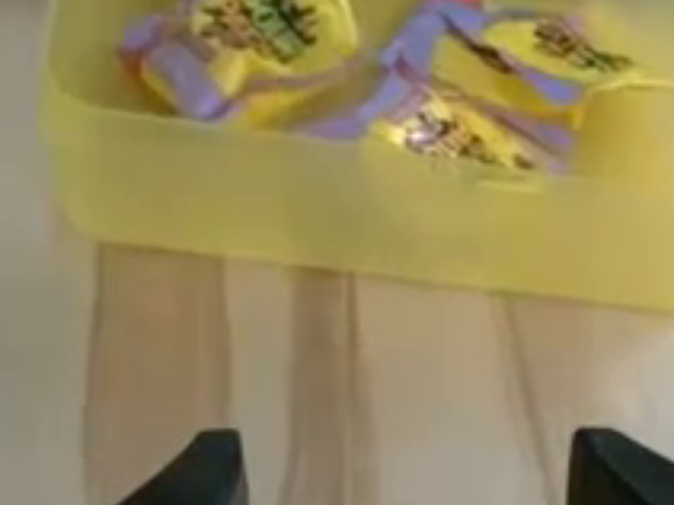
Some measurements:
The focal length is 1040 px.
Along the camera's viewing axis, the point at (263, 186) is 31.1 centimeters out.
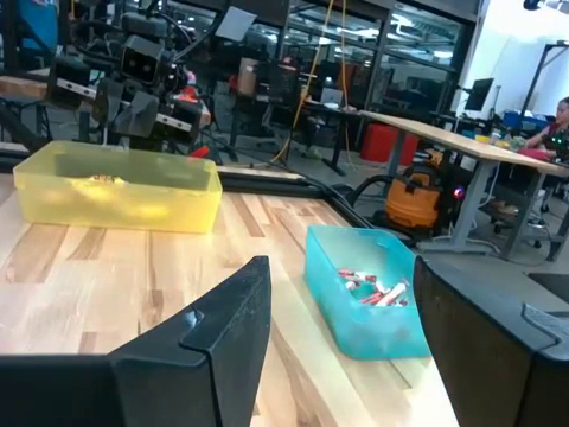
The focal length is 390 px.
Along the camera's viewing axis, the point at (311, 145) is 490.8 centimeters out.
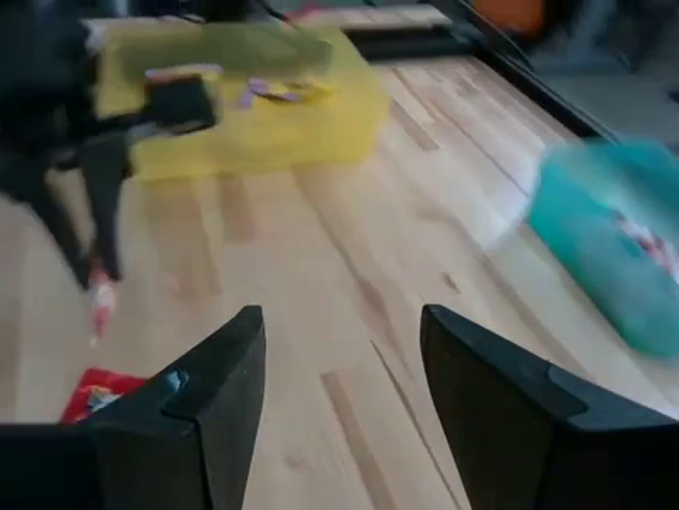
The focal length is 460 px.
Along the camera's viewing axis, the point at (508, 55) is 65.5 centimeters out.
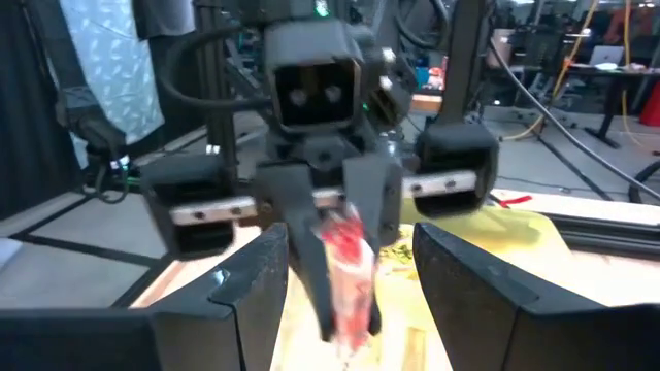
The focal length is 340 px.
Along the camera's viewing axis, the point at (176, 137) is 349.2 centimeters out.
